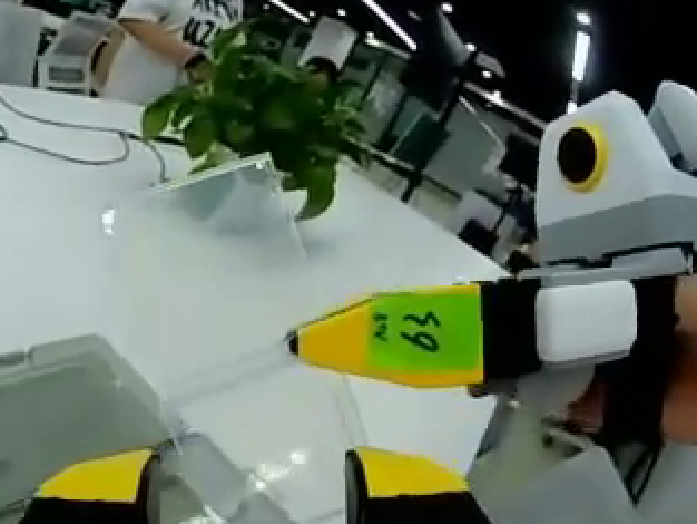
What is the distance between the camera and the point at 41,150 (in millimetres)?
622

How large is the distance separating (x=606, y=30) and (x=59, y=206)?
4630mm

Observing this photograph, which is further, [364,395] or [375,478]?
[364,395]

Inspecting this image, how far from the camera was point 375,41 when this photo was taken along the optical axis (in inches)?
205.24

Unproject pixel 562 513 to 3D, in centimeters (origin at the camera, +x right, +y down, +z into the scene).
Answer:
(17.9, 19.4, 30.5)

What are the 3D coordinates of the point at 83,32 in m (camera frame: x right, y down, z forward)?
(-1.511, -1.383, 2.215)

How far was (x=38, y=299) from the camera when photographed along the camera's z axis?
1.177ft

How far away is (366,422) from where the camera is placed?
1.548ft

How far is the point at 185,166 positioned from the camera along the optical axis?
2.961ft

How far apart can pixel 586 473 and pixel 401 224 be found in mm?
1173

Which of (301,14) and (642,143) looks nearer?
(642,143)

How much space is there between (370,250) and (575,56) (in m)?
4.512

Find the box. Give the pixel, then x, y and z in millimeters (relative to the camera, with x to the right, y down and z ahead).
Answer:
(41,418), at (-190, 103, 240)

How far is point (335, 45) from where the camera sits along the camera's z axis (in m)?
5.231

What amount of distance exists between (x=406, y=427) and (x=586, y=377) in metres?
0.395

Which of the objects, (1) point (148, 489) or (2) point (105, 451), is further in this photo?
(2) point (105, 451)

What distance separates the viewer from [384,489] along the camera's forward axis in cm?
8.7

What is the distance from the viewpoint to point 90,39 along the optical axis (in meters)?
2.331

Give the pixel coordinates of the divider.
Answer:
[219, 275]
